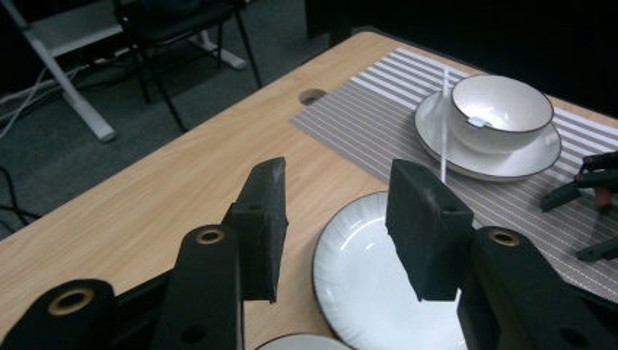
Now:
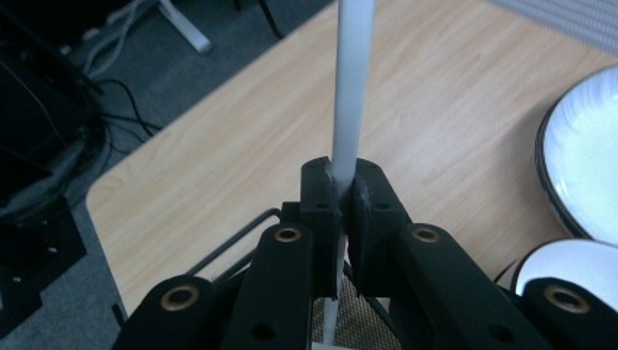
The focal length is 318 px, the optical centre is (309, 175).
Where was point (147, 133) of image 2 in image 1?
[23, 223]
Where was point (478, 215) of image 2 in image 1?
[279, 312]
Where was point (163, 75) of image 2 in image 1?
[56, 160]
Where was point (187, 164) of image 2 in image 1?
[24, 273]
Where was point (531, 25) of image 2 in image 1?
[336, 156]
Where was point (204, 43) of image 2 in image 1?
[108, 131]
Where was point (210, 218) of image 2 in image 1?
hidden
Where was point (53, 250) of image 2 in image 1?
out of view
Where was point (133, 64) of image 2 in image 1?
[20, 148]
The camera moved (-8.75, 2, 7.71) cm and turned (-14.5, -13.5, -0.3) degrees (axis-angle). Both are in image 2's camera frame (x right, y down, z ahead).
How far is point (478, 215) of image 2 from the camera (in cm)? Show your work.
Match in image 1: (279, 312)
Lens distortion: small
Corrected for the turn = (279, 312) rotated by (14.5, 13.5, 0.3) degrees = (354, 224)
Shift in x = 354 - 478 = -124 px
Pixels from centre = 354 - 309 = 45 px
Depth = (focal length * move right - pixels from centre * move ahead) / shift = (318 * (-8.75) - 45 * 7.71) / (-124) = (-2782.5 - 346.95) / (-124) = -3129.45 / (-124) = 25.2 cm
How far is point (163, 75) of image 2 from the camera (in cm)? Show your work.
Match in image 1: (56, 160)
Lens distortion: small
Corrected for the turn = (56, 160) rotated by (14.5, 13.5, 0.3) degrees = (154, 83)
Shift in x = 154 - 163 = -9 px, too small to triangulate
Depth by eye: about 141.1 cm
